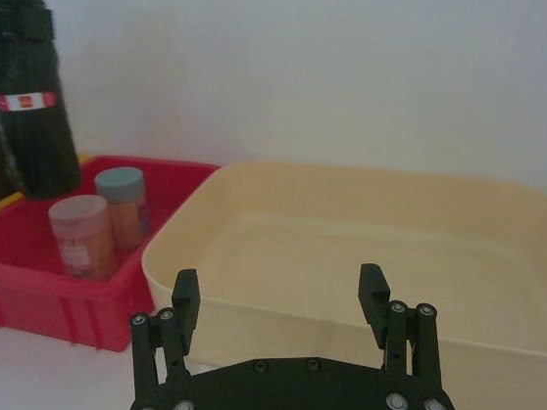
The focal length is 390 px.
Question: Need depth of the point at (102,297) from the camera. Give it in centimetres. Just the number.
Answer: 27.0

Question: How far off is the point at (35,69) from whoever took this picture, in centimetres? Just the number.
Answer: 22.6

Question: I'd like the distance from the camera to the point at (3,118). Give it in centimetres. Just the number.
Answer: 22.9

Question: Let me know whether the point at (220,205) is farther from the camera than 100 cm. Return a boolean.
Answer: false

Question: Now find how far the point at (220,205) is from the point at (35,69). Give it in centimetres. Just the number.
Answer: 25.5

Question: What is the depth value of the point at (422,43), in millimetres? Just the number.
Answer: 392

